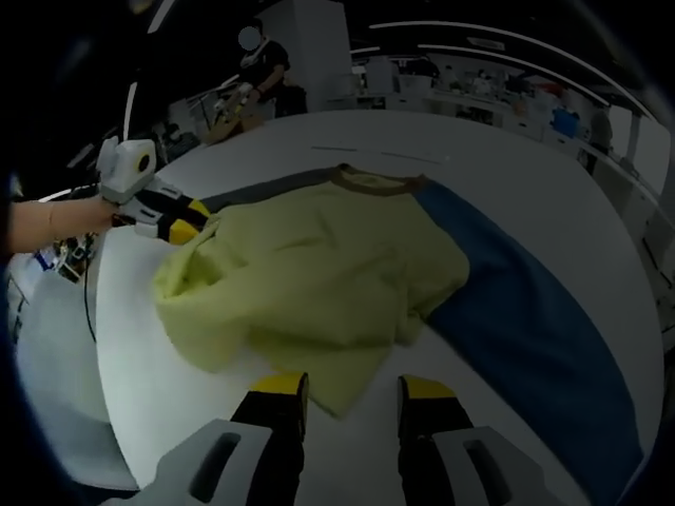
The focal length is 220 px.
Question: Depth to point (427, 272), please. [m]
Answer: 0.146

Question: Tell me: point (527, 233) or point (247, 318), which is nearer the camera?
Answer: point (247, 318)

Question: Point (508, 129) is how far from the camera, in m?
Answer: 1.313

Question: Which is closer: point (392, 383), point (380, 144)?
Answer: point (392, 383)

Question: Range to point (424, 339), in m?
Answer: 0.135

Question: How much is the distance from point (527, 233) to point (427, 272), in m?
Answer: 0.157

